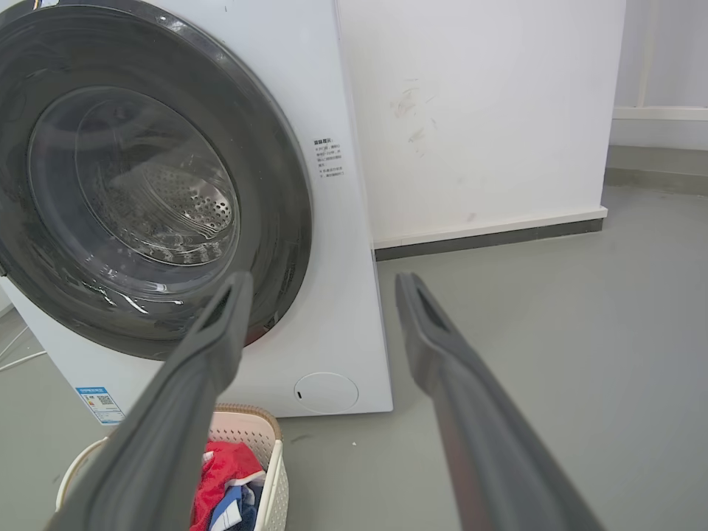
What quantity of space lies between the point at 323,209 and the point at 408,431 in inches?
17.37

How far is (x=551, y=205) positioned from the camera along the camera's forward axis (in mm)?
1103

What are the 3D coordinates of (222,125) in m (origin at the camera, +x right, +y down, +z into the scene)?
(-0.144, -0.154, 0.383)

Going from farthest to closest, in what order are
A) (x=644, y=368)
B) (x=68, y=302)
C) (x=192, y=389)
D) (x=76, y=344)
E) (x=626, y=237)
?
1. (x=626, y=237)
2. (x=644, y=368)
3. (x=76, y=344)
4. (x=68, y=302)
5. (x=192, y=389)

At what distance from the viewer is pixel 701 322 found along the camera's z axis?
78.2 cm

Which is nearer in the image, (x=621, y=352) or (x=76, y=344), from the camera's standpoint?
(x=76, y=344)

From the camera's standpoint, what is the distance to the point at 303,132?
1.367 ft

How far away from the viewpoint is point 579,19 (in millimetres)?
864

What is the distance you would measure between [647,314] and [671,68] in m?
0.96

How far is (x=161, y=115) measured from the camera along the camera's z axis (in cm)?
41.3

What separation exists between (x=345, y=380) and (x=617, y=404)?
469 mm

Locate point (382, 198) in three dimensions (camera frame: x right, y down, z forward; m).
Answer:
(0.081, -0.201, 1.096)

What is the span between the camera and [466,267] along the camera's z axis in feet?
3.58

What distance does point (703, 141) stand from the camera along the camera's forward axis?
4.392 ft

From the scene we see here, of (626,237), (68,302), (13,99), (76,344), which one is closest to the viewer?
(13,99)

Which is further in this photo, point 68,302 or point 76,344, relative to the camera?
point 76,344

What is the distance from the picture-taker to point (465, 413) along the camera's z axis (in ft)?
0.24

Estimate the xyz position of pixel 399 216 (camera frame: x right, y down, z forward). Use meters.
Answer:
(0.134, -0.150, 1.125)

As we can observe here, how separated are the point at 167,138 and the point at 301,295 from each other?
0.907 feet

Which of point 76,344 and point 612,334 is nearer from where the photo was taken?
point 76,344

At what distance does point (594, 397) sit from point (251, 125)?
0.72 m

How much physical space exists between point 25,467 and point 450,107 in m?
1.29

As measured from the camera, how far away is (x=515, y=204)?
3.616 feet
